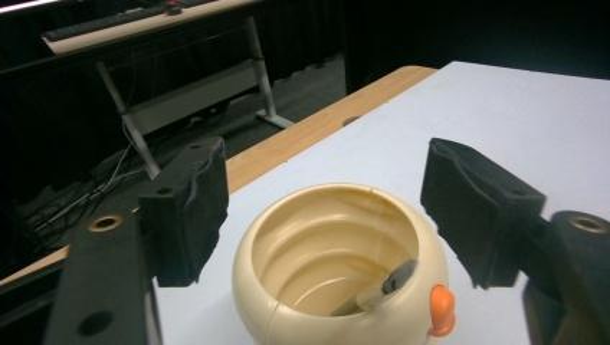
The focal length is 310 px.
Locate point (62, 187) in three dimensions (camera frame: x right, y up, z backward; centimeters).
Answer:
(-122.1, -7.5, -156.0)

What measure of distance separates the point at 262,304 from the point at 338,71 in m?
2.531

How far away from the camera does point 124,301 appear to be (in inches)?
2.14

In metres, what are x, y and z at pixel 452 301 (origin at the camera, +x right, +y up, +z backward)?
(0.059, -0.052, -0.125)

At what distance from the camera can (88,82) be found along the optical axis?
55.82 inches

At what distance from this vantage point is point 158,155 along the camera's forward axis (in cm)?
179.6

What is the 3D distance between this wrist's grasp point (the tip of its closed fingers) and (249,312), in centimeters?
7.0

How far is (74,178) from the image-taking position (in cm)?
156.6

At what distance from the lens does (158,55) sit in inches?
60.16

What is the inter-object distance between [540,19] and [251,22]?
4.201 feet

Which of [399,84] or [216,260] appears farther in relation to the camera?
[399,84]

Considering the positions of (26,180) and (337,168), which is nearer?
(337,168)

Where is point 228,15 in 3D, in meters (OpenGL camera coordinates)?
(-0.256, 0.526, -1.036)

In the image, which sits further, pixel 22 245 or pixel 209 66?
pixel 209 66

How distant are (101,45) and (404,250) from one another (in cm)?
98.1

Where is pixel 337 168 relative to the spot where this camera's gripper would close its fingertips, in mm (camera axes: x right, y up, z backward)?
(27, 6, -249)

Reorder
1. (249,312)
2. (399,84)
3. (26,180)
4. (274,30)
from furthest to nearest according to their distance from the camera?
(274,30)
(26,180)
(399,84)
(249,312)

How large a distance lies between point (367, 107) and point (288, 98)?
68.47 inches

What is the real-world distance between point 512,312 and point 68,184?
6.361ft

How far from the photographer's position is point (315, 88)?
227.7 centimetres

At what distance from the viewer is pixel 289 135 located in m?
0.478

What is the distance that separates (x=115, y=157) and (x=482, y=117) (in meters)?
1.938

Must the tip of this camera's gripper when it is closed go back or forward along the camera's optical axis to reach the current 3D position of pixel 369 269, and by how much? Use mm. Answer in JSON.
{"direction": "forward", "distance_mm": 102}

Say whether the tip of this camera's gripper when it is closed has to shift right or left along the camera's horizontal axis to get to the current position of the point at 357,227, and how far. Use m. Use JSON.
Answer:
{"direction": "right", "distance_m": 0.023}

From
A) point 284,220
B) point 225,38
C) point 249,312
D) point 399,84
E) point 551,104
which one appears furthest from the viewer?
point 225,38

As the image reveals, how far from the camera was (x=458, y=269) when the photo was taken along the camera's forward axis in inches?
9.25

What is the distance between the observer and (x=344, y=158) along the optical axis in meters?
0.375
